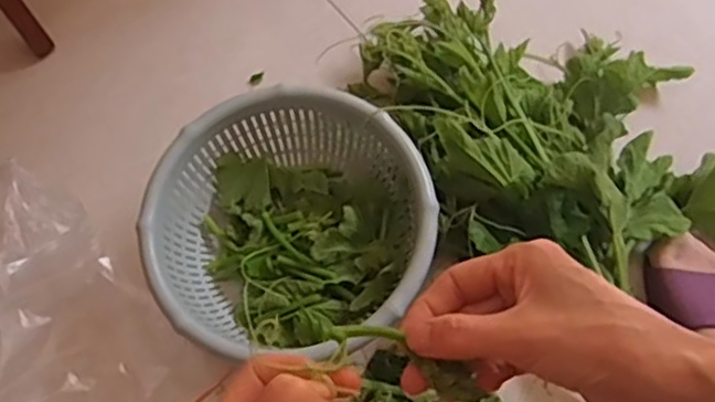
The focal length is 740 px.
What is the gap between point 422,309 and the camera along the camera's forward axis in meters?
0.355

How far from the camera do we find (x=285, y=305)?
0.738 meters

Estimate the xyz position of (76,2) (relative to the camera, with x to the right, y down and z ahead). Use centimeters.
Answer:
(-38.0, -26.8, 100.6)

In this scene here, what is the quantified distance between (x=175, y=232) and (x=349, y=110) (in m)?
0.219

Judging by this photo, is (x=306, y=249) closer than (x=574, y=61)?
Yes

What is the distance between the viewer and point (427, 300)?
1.168 feet

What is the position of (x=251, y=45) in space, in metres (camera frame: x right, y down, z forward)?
(-0.135, -0.196, 0.940)

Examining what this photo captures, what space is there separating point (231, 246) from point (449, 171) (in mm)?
248

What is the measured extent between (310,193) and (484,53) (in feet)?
0.848

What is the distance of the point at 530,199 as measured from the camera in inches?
28.53

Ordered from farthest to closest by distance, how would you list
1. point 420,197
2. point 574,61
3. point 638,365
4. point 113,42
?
point 113,42
point 574,61
point 420,197
point 638,365

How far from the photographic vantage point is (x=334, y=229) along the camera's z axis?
75.1 cm

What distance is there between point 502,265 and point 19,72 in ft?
2.729

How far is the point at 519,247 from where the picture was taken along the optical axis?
1.121 feet

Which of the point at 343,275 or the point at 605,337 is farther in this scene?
the point at 343,275

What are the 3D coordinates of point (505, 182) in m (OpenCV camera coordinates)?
(0.147, -0.018, 0.737)

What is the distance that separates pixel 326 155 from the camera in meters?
0.842

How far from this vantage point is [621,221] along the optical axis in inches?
29.99

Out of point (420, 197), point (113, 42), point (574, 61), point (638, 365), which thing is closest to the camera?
point (638, 365)

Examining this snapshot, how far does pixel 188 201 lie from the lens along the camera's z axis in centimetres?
79.2

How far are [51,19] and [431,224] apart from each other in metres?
0.625

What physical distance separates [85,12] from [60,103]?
140 millimetres
